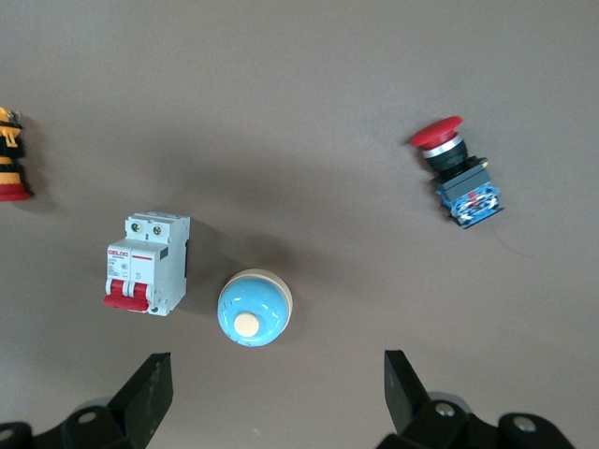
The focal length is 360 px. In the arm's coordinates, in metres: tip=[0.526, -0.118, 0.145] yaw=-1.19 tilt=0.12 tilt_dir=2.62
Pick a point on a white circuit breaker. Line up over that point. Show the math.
White circuit breaker: at (149, 261)
Spot straight below the gripper: (303, 261)
Error right in the image ≈ -0.104 m
Error up in the image ≈ 0.018 m
Image right, in the arm's axes = (cos(yaw), sin(yaw)) = (cos(-1.19), sin(-1.19)) = (0.372, -0.928)
Image up, in the arm's axes = (-sin(yaw), cos(yaw)) = (0.928, 0.372)
Move = error right × image right + error up × image up = -0.104 × (0.372, -0.928) + 0.018 × (0.928, 0.372) = (-0.022, 0.103) m
New position = tip + move = (0.526, -0.118) + (-0.022, 0.103) = (0.504, -0.015) m
Distance to move = √((-0.022)² + 0.103²) = 0.105 m
Lined up already (within 0.02 m)? 0.105 ≥ 0.02, so no
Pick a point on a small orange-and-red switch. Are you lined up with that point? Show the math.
Small orange-and-red switch: at (12, 158)
Spot straight below the gripper: (303, 261)
Error right in the image ≈ -0.245 m
Error up in the image ≈ 0.091 m
Image right, in the arm's axes = (cos(yaw), sin(yaw)) = (cos(-1.19), sin(-1.19)) = (0.372, -0.928)
Image up, in the arm's axes = (-sin(yaw), cos(yaw)) = (0.928, 0.372)
Move = error right × image right + error up × image up = -0.245 × (0.372, -0.928) + 0.091 × (0.928, 0.372) = (-0.007, 0.261) m
New position = tip + move = (0.526, -0.118) + (-0.007, 0.261) = (0.519, 0.143) m
Distance to move = √((-0.007)² + 0.261²) = 0.261 m
Lined up (within 0.02 m)? 0.261 ≥ 0.02, so no
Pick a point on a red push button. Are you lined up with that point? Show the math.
Red push button: at (455, 174)
Spot straight below the gripper: (303, 261)
Error right in the image ≈ 0.115 m
Error up in the image ≈ 0.075 m
Image right, in the arm's axes = (cos(yaw), sin(yaw)) = (cos(-1.19), sin(-1.19)) = (0.372, -0.928)
Image up, in the arm's axes = (-sin(yaw), cos(yaw)) = (0.928, 0.372)
Move = error right × image right + error up × image up = 0.115 × (0.372, -0.928) + 0.075 × (0.928, 0.372) = (0.112, -0.079) m
New position = tip + move = (0.526, -0.118) + (0.112, -0.079) = (0.638, -0.197) m
Distance to move = √(0.112² + (-0.079)²) = 0.137 m
Lined up (within 0.02 m)? 0.137 ≥ 0.02, so no
